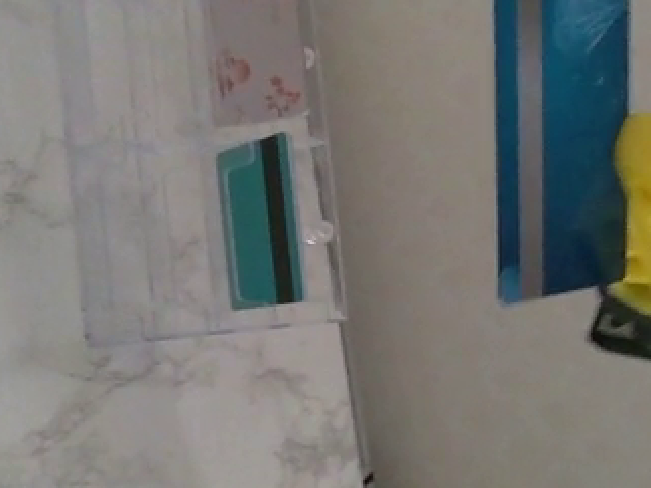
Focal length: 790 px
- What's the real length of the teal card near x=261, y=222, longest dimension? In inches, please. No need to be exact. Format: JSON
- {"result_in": 3}
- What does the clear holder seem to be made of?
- Transparent plastic
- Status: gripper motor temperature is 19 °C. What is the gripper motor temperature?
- The gripper motor temperature is 19 °C.
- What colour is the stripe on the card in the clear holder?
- Black
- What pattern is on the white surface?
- Grey marble veining
